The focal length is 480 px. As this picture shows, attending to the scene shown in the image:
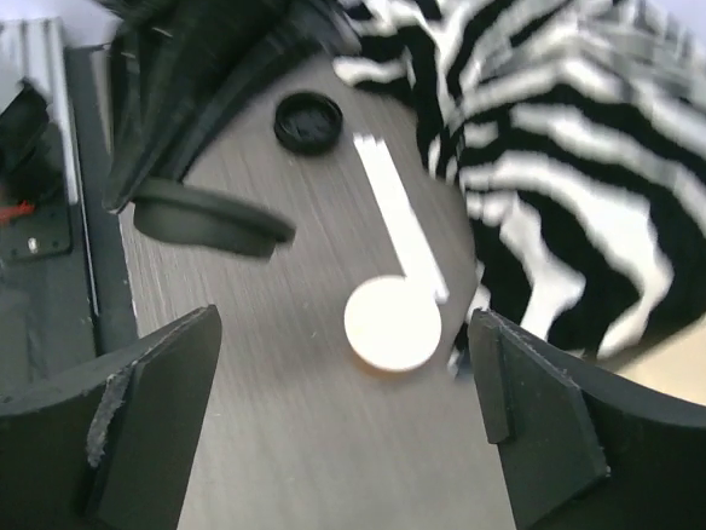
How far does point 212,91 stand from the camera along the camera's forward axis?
0.198 m

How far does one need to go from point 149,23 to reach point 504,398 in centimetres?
19.3

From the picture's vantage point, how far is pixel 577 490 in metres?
0.083

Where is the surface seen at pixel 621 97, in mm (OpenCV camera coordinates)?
(280, -174, 487)

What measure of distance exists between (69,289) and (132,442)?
480 mm

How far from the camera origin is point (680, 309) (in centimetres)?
44.7

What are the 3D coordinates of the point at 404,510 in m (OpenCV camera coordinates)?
(0.048, 0.227, 0.434)

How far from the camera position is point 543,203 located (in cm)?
47.6

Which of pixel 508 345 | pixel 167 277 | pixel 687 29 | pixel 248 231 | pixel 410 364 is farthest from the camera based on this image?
pixel 687 29

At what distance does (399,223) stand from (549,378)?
1.649 ft

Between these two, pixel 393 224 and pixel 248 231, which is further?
pixel 393 224

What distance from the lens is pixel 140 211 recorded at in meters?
0.208

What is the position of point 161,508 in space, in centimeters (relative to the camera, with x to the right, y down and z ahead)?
(-4.4, 5.5, 10.7)

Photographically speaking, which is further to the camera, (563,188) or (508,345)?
(563,188)

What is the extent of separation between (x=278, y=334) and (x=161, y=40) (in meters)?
0.354

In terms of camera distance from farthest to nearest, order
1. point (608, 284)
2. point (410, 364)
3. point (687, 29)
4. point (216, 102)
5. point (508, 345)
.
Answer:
point (687, 29), point (608, 284), point (410, 364), point (216, 102), point (508, 345)

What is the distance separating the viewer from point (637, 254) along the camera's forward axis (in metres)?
0.438

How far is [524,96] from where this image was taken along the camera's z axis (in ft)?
1.679

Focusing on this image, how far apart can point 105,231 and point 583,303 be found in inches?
20.49

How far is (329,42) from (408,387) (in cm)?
37.2

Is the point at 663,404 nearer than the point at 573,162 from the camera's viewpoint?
Yes

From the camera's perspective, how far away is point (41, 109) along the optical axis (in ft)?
1.554

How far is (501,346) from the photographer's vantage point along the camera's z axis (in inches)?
5.00
